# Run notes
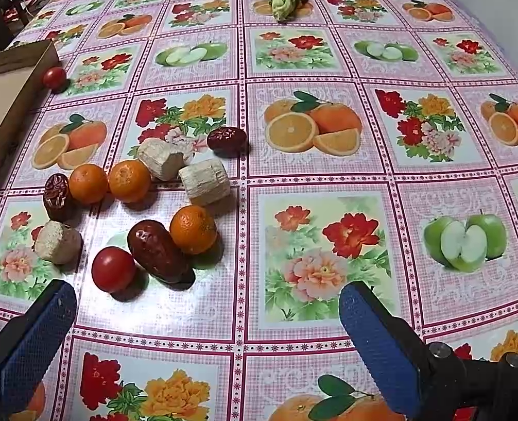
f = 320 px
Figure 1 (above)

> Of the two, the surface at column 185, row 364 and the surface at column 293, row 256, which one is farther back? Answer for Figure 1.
the surface at column 293, row 256
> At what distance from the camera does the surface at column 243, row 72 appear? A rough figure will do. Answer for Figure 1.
roughly 316 millimetres
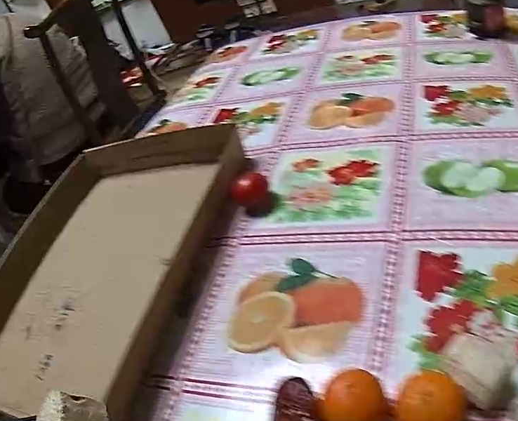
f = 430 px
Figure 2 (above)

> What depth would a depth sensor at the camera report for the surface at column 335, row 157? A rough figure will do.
roughly 381 millimetres
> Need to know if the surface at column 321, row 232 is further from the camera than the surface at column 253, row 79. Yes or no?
no
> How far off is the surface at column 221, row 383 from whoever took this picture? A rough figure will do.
roughly 246 millimetres
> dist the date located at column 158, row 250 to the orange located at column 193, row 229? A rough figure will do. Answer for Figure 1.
roughly 27 millimetres
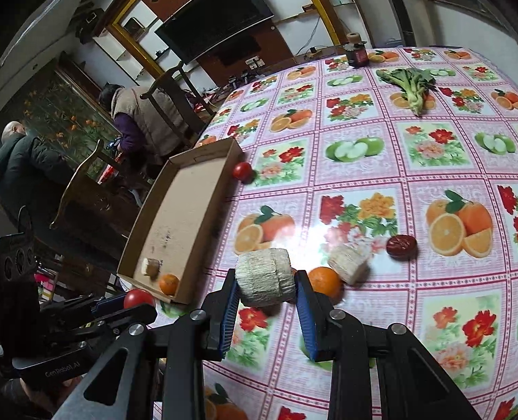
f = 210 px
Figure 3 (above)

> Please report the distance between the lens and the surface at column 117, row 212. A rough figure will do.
roughly 817 millimetres
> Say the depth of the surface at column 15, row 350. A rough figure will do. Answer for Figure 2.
roughly 329 millimetres
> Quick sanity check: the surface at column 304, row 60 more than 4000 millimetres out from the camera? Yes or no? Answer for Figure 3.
no
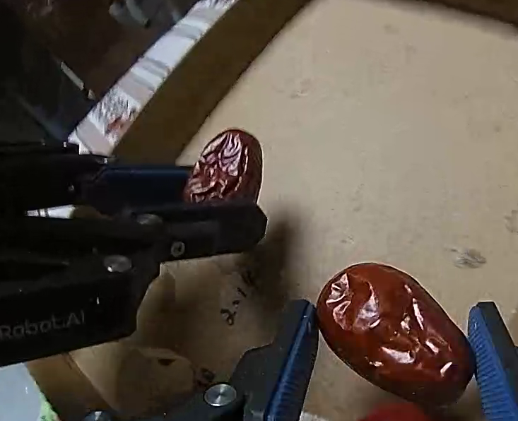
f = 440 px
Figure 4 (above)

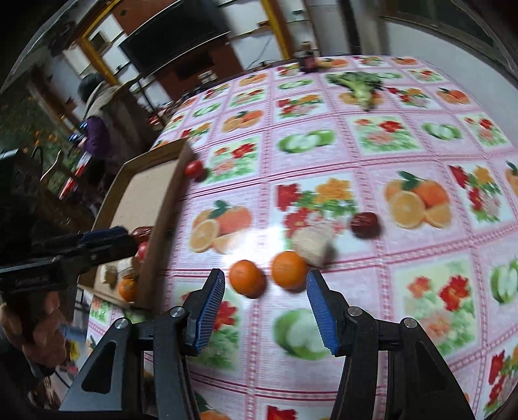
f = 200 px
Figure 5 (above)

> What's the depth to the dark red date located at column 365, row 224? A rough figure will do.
roughly 170 millimetres
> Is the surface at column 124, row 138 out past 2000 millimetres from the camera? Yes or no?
no
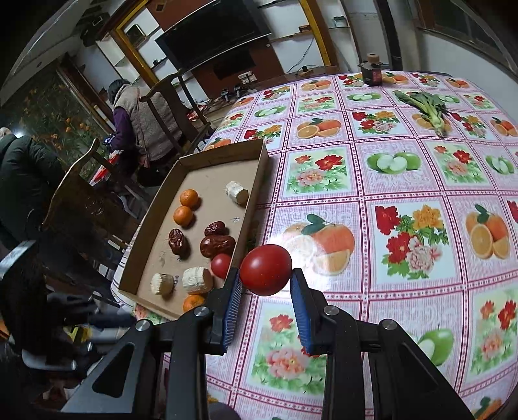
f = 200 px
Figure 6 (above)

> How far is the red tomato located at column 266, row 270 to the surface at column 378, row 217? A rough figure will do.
roughly 173 millimetres
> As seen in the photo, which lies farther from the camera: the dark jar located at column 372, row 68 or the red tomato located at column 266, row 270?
the dark jar
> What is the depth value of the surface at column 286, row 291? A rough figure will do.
roughly 211 millimetres
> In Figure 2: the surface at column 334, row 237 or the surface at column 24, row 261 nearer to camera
the surface at column 334, row 237
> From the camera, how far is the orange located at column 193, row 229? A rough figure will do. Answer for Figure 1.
roughly 202 millimetres
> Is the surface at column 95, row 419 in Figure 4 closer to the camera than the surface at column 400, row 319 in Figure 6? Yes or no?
yes
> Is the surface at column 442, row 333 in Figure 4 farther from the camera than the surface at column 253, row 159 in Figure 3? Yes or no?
no
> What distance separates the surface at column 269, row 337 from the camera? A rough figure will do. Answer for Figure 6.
roughly 188 millimetres
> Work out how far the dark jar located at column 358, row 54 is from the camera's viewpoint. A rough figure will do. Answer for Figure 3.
roughly 365 millimetres
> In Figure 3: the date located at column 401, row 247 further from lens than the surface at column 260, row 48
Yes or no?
no
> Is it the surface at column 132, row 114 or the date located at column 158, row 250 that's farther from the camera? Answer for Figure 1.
the surface at column 132, row 114
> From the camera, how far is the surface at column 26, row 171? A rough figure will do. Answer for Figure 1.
roughly 264 millimetres
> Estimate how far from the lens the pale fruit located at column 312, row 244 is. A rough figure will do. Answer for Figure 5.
roughly 171 millimetres
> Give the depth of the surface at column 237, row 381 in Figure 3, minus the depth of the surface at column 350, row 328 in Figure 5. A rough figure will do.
108 millimetres
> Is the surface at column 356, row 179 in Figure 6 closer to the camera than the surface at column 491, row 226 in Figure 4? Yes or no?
no
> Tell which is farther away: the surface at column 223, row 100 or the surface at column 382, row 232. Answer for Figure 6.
the surface at column 223, row 100
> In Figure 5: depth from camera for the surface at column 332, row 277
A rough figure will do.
roughly 173 millimetres
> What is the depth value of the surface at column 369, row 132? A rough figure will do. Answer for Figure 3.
roughly 271 millimetres
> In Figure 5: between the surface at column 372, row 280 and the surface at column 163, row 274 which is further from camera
the surface at column 163, row 274
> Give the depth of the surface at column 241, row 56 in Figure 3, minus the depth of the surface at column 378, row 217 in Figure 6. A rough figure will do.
1814 millimetres
